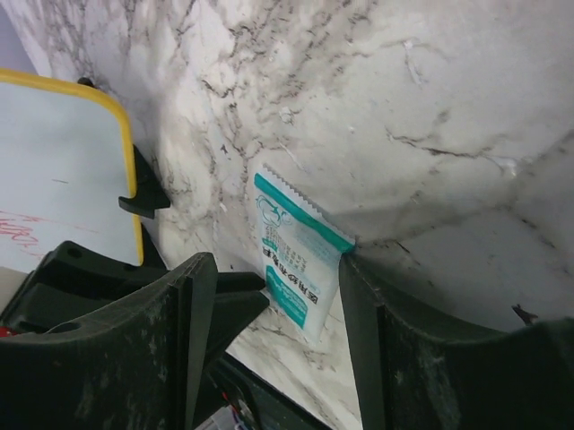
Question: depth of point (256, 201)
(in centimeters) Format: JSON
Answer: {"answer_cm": 19.0}

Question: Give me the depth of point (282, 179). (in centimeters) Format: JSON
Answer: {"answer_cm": 16.1}

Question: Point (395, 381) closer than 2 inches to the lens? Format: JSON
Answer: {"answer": false}

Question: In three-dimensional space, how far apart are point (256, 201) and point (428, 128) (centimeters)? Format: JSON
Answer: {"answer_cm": 11.0}

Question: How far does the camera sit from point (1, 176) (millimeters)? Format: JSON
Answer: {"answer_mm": 266}

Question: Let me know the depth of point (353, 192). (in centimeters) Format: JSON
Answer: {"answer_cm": 13.0}

